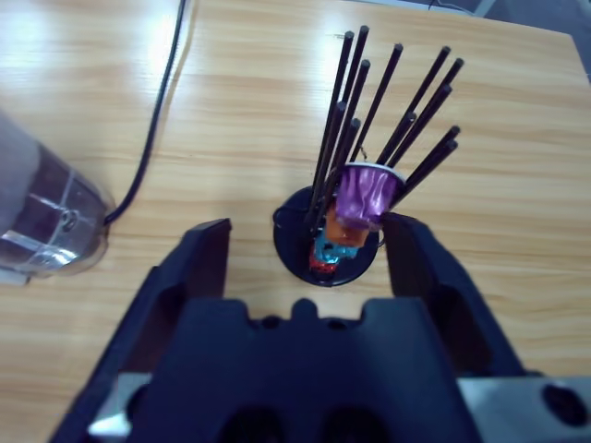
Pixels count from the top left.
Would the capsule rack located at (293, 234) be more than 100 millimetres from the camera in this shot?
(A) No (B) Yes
B
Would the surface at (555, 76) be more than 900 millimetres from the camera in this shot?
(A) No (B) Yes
A
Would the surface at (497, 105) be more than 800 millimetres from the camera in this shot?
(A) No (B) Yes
A
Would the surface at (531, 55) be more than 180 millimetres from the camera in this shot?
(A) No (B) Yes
B
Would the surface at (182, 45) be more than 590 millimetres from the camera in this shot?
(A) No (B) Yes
A
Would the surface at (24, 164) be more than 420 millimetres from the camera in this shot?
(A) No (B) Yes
A
